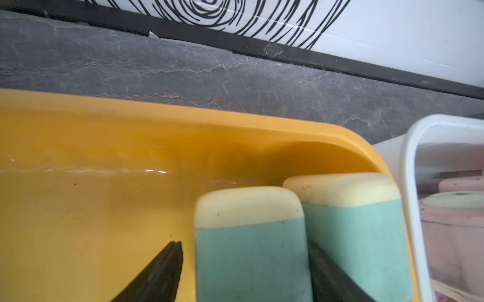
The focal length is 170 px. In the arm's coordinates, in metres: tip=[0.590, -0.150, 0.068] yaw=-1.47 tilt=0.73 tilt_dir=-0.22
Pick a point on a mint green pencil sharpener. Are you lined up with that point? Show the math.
Mint green pencil sharpener: pixel (251, 251)
Where the gripper would land if lowered straight down: (240, 247)
Offset right in the picture ≈ -0.002 m
Offset up in the picture ≈ 0.006 m, ignoring height (the point only appears below the landing spot because of the viewpoint)
Picture right, in the arm's axes = (cos(yaw), sin(yaw)) = (cos(-1.47), sin(-1.47)) = (0.101, -0.995)
Picture up, in the arm's axes = (-sin(yaw), cos(yaw)) = (0.995, 0.101)
Move = offset right × picture right + offset up × picture up = -0.002 × (0.101, -0.995) + 0.006 × (0.995, 0.101) = (0.006, 0.003) m
Target = tip + move = (0.590, -0.150) + (0.006, 0.003) = (0.596, -0.147) m
Length of the move = √(0.006² + 0.003²) = 0.007 m
Lined up (within 0.02 m)? 0.007 < 0.02, so yes
